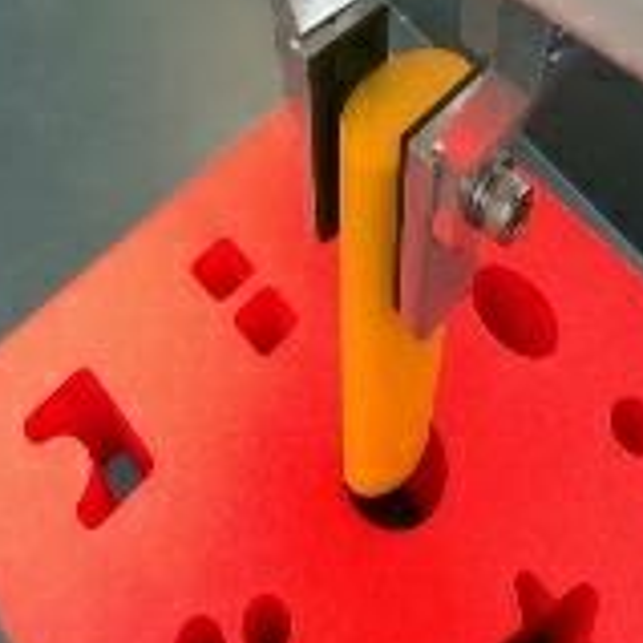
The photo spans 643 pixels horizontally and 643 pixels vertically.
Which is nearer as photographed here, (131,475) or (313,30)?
(313,30)

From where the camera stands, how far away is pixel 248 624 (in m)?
0.19

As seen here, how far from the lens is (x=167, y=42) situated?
1.238 feet

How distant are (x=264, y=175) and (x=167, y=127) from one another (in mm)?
107

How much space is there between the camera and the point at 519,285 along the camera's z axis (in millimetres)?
248

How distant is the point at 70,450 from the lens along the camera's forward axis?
21.1cm

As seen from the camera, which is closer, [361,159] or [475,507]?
[361,159]

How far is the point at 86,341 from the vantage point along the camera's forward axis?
9.02 inches

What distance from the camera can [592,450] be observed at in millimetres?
212

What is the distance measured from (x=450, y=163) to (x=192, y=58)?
0.29 meters

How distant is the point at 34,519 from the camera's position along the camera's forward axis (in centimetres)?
20.1

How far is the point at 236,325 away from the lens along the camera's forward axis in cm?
23.6

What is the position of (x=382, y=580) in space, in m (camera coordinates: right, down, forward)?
(0.019, 0.061, 0.193)

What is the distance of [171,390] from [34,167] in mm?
167

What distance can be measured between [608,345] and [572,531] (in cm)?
6.1

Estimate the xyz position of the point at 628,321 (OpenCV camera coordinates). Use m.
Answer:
(0.118, 0.000, 0.236)

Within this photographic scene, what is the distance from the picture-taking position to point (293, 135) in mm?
274

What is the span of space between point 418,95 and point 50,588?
0.15m

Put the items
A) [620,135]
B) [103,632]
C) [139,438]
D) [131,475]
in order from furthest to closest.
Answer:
1. [620,135]
2. [131,475]
3. [139,438]
4. [103,632]

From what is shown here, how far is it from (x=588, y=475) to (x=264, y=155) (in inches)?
6.24

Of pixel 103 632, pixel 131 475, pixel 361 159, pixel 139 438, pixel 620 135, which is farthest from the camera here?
pixel 620 135

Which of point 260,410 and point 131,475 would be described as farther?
point 131,475

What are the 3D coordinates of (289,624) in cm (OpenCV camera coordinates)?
(-1.0, 7.1, 19.3)
